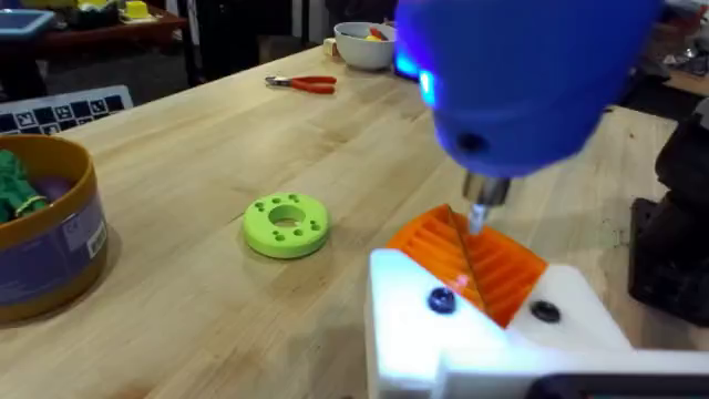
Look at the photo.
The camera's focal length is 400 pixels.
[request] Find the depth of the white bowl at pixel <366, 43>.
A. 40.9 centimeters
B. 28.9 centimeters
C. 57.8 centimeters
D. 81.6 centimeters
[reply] D.
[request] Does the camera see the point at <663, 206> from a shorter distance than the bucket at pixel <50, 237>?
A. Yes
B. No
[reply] B.
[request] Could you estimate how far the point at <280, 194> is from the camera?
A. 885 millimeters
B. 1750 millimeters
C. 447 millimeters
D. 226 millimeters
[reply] C.
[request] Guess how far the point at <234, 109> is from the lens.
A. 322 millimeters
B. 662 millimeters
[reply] B.
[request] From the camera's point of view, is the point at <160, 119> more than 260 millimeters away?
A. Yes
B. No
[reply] A.
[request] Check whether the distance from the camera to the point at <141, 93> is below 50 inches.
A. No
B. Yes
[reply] A.
